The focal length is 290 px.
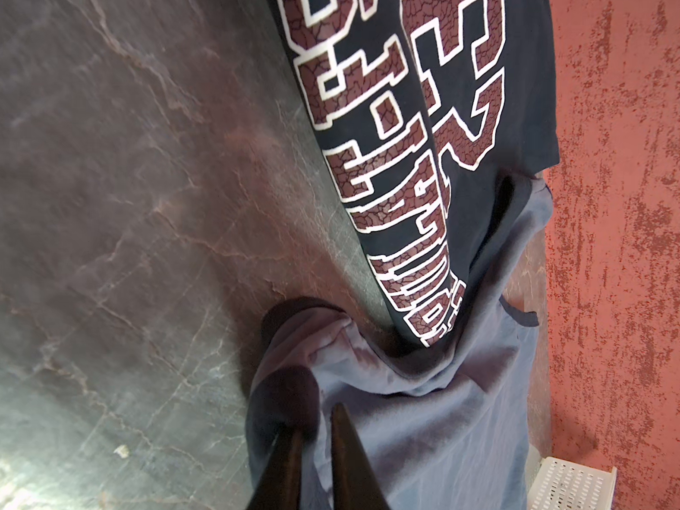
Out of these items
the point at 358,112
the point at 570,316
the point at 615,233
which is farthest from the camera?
the point at 570,316

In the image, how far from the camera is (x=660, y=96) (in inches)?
13.31

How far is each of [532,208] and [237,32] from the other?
0.819ft

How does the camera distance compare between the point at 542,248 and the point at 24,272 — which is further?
the point at 542,248

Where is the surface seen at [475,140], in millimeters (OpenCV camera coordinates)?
(101, -81, 228)

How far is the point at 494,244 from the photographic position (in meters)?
0.244

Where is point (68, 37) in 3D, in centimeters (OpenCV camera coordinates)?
(-8.1, -6.1, 8.0)

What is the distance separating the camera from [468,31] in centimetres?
17.7

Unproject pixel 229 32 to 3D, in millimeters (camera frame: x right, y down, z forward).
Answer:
(-44, -83, 112)

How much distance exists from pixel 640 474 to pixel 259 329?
88.9 centimetres

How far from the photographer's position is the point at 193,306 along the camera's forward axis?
0.378 ft

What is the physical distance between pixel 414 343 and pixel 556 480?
65.2 cm

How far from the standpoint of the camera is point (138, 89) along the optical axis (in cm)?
9.4

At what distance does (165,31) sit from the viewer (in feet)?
0.318

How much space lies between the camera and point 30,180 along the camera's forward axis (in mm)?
78

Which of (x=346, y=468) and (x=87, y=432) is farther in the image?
(x=87, y=432)

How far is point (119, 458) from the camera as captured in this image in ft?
0.338

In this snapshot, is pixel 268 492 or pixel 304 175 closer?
pixel 268 492

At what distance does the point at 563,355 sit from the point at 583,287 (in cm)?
16.6

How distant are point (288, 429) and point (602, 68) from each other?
18.88 inches

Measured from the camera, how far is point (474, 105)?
0.672ft

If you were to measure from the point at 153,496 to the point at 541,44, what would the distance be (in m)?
0.368

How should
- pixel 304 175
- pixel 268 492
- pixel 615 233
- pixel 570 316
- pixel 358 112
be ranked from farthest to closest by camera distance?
pixel 570 316 > pixel 615 233 > pixel 304 175 > pixel 358 112 > pixel 268 492
